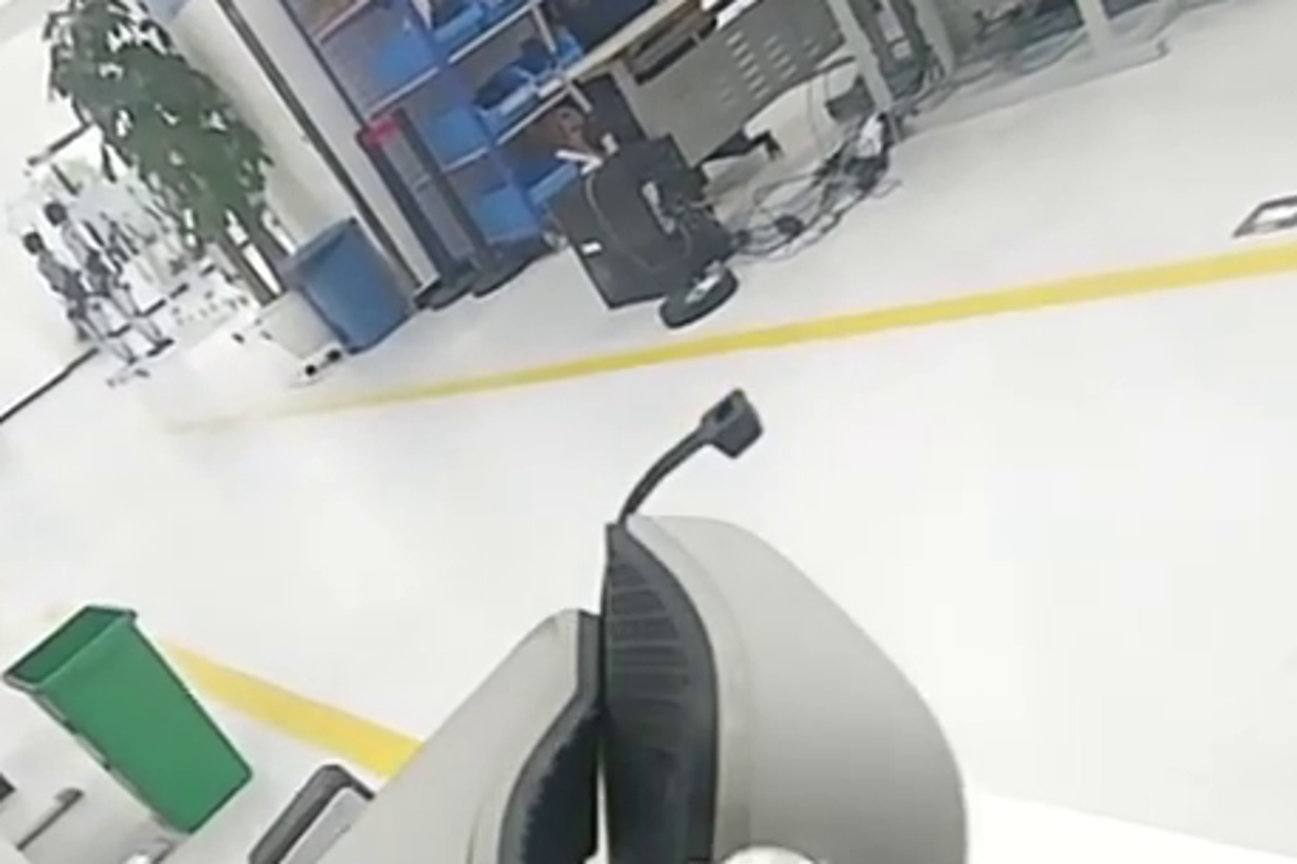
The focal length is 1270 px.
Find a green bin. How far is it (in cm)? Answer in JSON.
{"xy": [103, 681], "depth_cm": 250.1}
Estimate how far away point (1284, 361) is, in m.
1.92
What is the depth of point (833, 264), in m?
3.39
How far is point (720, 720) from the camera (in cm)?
10.2
